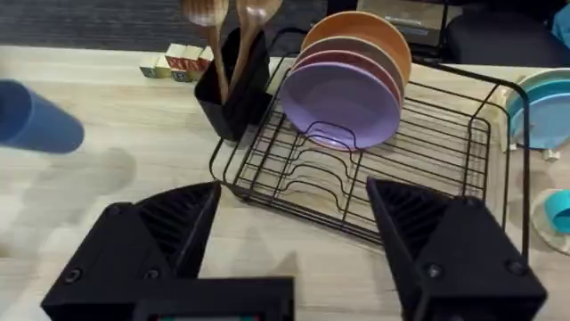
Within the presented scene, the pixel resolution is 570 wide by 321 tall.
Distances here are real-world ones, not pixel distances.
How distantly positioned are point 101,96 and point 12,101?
25.1 centimetres

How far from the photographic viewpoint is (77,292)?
0.350ft

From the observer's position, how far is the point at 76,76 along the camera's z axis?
63.0 centimetres

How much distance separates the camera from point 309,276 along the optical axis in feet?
1.49

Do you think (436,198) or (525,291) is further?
(436,198)

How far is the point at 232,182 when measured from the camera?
52.3 centimetres

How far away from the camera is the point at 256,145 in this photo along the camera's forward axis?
1.814 ft

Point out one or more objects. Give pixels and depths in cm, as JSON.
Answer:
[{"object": "rack", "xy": [356, 179], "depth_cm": 51.9}]

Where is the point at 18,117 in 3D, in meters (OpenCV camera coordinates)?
(-0.306, -0.044, 0.368)

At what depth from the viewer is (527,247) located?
0.39 meters

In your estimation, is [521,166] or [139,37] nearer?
[521,166]

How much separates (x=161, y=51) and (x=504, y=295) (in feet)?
6.09

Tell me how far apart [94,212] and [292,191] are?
1.001 ft

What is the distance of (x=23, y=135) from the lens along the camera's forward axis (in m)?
0.35

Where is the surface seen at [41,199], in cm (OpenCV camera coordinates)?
(-38.8, 6.8, 51.0)

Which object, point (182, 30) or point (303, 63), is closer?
point (303, 63)

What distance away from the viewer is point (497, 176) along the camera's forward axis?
52.3 cm

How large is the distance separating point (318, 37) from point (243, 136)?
203 millimetres
